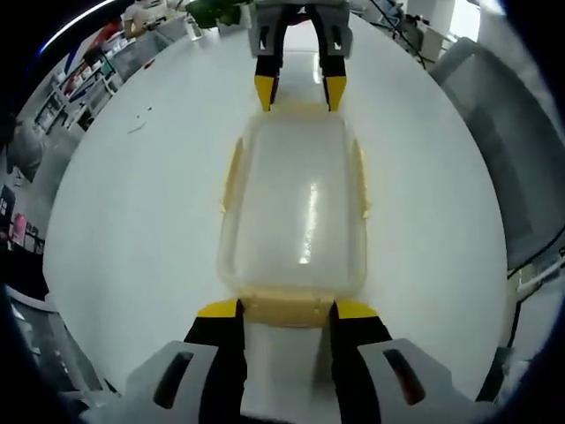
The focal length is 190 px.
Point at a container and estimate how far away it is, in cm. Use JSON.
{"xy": [293, 251], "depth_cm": 14.2}
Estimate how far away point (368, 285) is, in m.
0.127
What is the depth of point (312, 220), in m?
0.150
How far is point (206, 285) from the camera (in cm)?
14.0
